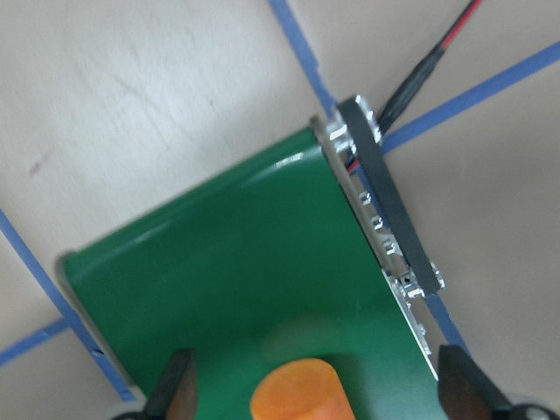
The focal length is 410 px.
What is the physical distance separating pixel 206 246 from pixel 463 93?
17.9 cm

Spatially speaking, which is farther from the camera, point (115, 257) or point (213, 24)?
point (213, 24)

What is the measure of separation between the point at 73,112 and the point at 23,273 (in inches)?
4.99

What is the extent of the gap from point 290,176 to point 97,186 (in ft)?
0.509

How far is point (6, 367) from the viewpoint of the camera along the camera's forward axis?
0.318m

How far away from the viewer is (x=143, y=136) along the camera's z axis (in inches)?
10.54

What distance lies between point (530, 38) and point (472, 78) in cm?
3.9

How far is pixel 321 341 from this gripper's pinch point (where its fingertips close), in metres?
0.056

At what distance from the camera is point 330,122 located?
192mm

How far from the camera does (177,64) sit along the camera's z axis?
255 millimetres

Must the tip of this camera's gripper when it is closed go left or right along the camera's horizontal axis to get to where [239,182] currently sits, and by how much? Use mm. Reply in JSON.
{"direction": "left", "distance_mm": 33}

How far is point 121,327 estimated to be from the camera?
21.8 cm

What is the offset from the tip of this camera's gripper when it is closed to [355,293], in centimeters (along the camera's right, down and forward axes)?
(2.5, -1.6, 4.7)

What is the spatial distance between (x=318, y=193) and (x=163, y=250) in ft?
0.277

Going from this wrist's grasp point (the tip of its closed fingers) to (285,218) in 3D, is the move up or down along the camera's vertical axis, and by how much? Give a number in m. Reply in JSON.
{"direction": "up", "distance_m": 0.054}

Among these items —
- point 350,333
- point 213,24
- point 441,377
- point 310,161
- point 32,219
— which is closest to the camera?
point 441,377

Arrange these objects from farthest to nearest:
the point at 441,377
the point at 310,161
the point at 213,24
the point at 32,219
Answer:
1. the point at 32,219
2. the point at 213,24
3. the point at 310,161
4. the point at 441,377

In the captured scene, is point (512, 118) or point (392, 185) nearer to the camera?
point (392, 185)

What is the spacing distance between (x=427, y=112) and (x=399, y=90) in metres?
0.023

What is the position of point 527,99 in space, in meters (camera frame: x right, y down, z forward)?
(0.149, -0.068, 0.245)

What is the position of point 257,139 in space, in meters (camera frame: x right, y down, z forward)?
(-0.016, -0.047, 0.263)

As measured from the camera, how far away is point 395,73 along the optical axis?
0.247m

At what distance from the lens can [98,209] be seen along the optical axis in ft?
0.925

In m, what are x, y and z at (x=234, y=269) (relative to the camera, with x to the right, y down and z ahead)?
(-0.024, 0.030, 0.208)

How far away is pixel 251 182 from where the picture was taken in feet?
0.646

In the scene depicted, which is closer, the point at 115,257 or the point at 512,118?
the point at 115,257

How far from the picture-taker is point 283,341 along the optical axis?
8.50 inches
